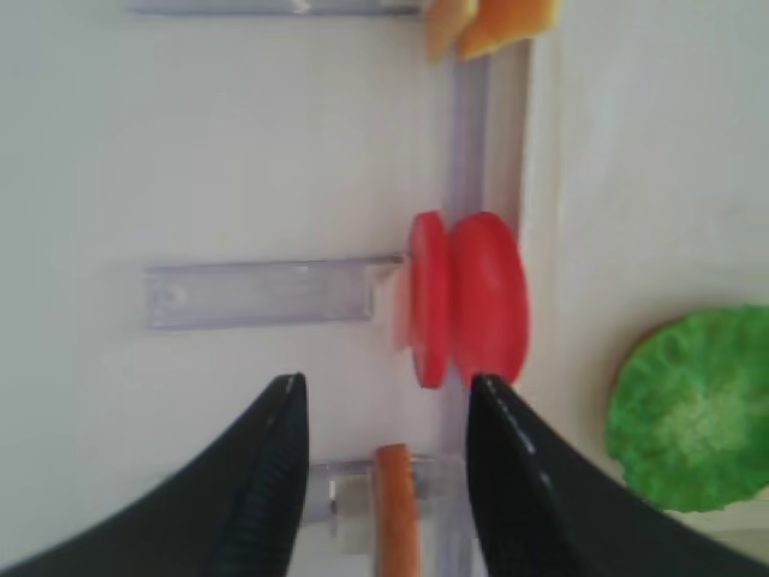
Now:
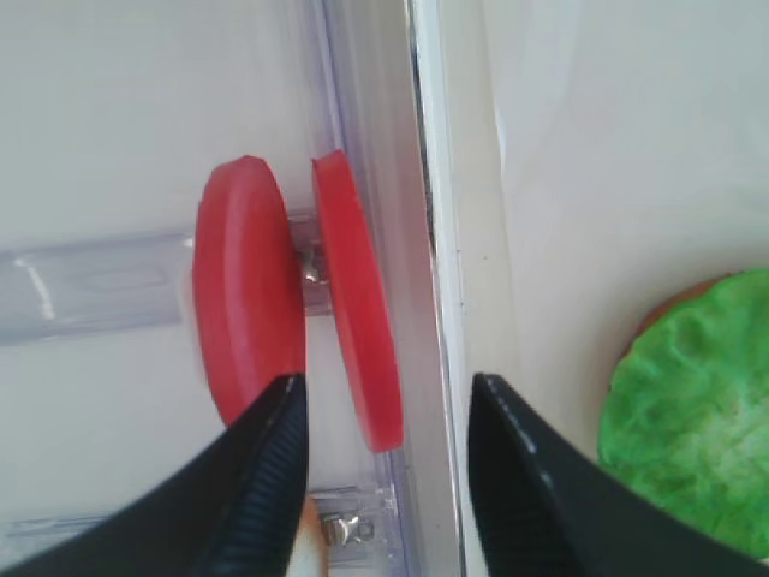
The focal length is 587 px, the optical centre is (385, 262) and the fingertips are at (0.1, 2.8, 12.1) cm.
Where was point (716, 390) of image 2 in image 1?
[684, 386]
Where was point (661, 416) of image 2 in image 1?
[648, 402]
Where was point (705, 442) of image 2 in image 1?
[675, 423]
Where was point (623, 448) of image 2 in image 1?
[623, 422]
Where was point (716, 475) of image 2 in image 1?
[680, 448]
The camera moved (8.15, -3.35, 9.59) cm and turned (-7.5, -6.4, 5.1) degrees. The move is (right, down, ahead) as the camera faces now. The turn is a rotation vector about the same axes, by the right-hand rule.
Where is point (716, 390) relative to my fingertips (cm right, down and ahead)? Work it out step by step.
In image 1: (684, 386)
Lens distortion: small
With the camera's turn undone = (684, 386) rotated by (7.5, 6.4, -5.1) degrees = (773, 282)
Parallax in y = 282 - 390 = -108 px
Pixels from centre = 282 - 262 = 20 px
Depth = (focal length * move down - pixels from centre * move ahead) / parallax = (587 * (-3.35) - 20 * 9.59) / (-108) = (-1966.45 - 191.8) / (-108) = -2158.25 / (-108) = 20.0 cm
Right of the camera ≈ 11.1 cm
Down from the camera ≈ 4.3 cm
From the fingertips = (right, down, depth) - fingertips = (11.1, 4.3, 20.0) - (0.1, 2.8, 12.1) = (11.0, 1.5, 7.9) cm
Between the fingers? no
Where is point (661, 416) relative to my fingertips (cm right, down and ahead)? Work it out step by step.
In image 1: (648, 402)
Lens distortion: small
With the camera's turn undone = (648, 402) rotated by (7.5, 6.4, -5.1) degrees = (733, 301)
Parallax in y = 301 - 416 = -115 px
Pixels from centre = 301 - 262 = 39 px
Depth = (focal length * move down - pixels from centre * move ahead) / parallax = (587 * (-3.35) - 39 * 9.59) / (-115) = (-1966.45 - 374.01) / (-115) = -2340.46 / (-115) = 20.4 cm
Right of the camera = (x - centre x) * depth / focal length = (661 - 385) * 20.4 / 587 = 9.6 cm
Down from the camera = (y - centre y) * depth / focal length = (416 - 262) * 20.4 / 587 = 5.4 cm
From the fingertips = (right, down, depth) - fingertips = (9.6, 5.4, 20.4) - (0.1, 2.8, 12.1) = (9.5, 2.6, 8.3) cm
Between the fingers? no
